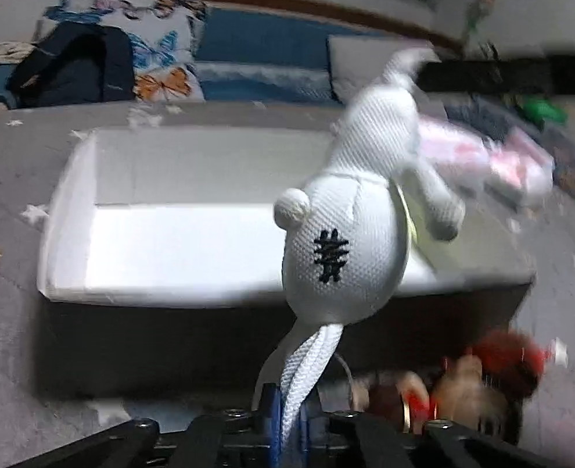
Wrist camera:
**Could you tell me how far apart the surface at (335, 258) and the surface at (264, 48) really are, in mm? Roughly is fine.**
Approx. 1983 millimeters.

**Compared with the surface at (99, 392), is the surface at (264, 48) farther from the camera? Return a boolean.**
True

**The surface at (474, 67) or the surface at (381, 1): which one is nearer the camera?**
The surface at (474, 67).

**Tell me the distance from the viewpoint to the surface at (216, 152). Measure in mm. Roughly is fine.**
Approx. 345 millimeters.

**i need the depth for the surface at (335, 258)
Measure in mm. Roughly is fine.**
Approx. 134 millimeters.

